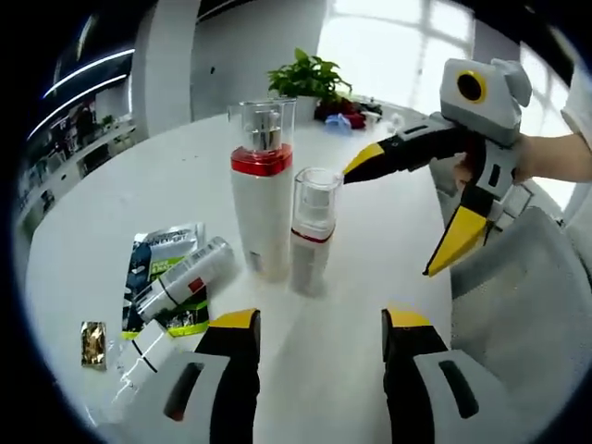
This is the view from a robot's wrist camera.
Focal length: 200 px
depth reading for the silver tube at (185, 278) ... 5.9 in
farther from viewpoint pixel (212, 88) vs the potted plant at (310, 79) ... pixel (212, 88)
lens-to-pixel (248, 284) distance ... 7.5 in
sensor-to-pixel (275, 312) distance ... 6.8 in
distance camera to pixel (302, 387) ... 4.8 in
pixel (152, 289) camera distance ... 5.1 in
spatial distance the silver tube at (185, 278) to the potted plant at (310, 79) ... 33.5 in
